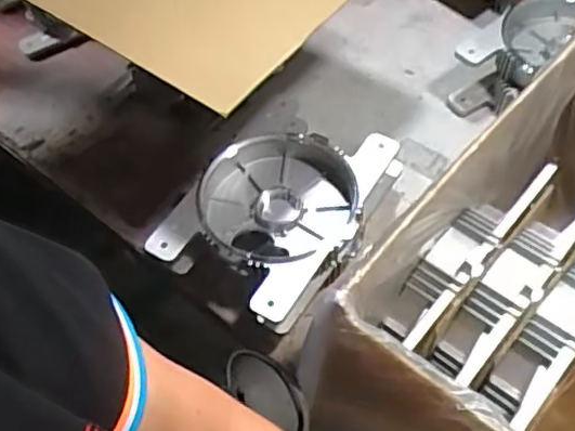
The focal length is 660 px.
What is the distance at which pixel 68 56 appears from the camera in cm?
99.5

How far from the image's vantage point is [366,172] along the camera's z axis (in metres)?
0.794

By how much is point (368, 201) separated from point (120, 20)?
357 mm

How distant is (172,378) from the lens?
35.3 cm

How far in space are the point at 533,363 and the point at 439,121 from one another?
1.478 ft

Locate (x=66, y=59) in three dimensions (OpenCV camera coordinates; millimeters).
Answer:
(-335, -238, 992)

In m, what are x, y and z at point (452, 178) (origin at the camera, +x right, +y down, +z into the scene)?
(0.128, -0.029, 0.515)

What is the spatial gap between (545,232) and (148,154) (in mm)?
531

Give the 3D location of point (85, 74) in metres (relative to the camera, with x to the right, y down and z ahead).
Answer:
(-0.301, -0.210, 0.972)

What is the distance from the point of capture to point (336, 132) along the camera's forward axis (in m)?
0.899

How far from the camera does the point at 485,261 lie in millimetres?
583

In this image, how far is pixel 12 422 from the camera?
213 millimetres

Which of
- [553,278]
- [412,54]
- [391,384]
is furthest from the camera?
[412,54]

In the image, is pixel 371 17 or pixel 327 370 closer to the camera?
pixel 327 370

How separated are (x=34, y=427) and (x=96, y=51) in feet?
2.830

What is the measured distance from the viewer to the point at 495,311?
538 millimetres

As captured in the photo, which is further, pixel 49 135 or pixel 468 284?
pixel 49 135

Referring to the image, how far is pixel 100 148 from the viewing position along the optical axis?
0.904 meters

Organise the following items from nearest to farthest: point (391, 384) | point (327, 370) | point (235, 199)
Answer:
point (391, 384) → point (327, 370) → point (235, 199)

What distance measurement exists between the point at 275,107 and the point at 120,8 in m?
0.220

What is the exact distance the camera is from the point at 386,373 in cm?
44.0

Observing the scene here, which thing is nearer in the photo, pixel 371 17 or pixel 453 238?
pixel 453 238

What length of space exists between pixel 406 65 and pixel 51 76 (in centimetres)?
53.2
